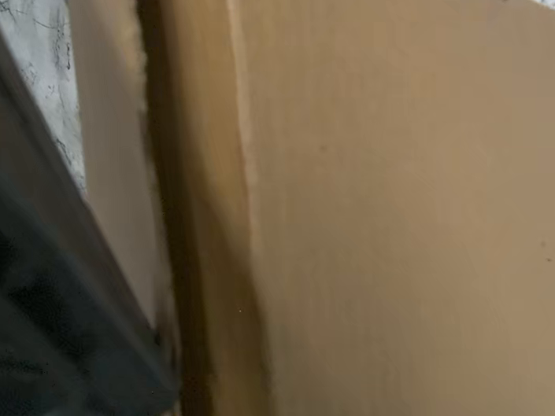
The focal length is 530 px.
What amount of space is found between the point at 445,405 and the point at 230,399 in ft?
0.178

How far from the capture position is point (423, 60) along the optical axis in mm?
117

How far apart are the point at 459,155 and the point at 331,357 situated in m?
0.060

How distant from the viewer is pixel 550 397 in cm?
15.8

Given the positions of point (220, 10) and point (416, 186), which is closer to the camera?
point (220, 10)

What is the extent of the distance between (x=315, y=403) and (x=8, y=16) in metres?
0.466

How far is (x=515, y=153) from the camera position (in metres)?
0.147

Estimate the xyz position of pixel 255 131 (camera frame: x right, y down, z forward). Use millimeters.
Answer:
(-4, -11, 80)

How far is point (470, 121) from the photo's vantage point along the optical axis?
5.13 inches

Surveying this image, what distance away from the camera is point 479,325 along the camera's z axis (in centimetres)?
12.8

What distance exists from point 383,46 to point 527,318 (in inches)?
3.34

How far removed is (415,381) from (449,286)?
22 mm

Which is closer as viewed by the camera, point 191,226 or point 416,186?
point 191,226

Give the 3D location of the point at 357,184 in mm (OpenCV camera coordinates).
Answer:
(14, -4, 98)

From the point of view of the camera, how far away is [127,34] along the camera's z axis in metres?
0.077

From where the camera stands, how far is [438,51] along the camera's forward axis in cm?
12.2

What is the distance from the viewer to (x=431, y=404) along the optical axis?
111 mm

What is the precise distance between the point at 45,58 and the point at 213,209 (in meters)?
0.380

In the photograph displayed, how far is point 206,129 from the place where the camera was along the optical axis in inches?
3.24

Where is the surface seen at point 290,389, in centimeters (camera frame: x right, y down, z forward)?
(0.2, 2.7, 8.2)
